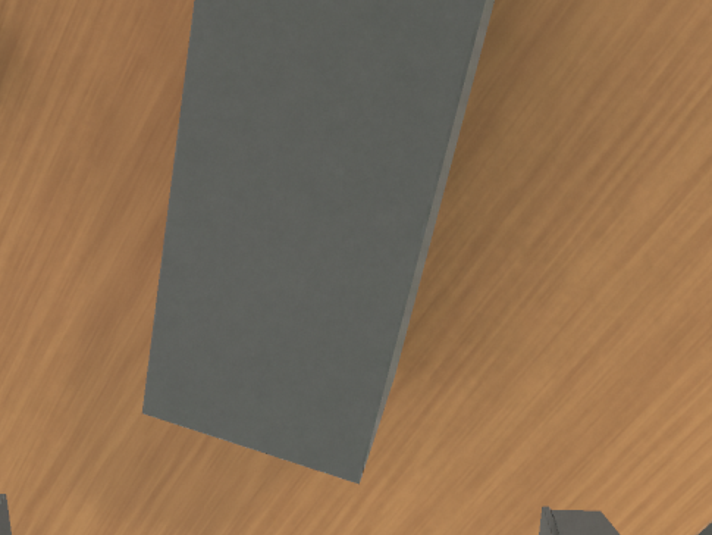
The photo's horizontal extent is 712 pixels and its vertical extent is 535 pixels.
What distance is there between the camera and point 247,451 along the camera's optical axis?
1.039ft

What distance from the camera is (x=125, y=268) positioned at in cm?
29.8

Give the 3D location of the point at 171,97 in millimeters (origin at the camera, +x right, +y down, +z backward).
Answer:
(-59, -54, -270)

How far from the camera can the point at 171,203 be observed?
0.216m

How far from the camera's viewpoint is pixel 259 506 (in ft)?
1.066

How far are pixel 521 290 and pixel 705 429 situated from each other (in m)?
0.072

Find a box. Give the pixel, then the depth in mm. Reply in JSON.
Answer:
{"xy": [310, 166], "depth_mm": 204}

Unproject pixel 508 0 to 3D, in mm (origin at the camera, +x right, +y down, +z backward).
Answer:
(42, -74, -239)

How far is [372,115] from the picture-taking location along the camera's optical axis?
0.644ft

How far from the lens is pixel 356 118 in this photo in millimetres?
197

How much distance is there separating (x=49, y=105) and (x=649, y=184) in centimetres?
19.2

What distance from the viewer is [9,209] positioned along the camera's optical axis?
0.979 feet

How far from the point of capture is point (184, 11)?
25.8cm
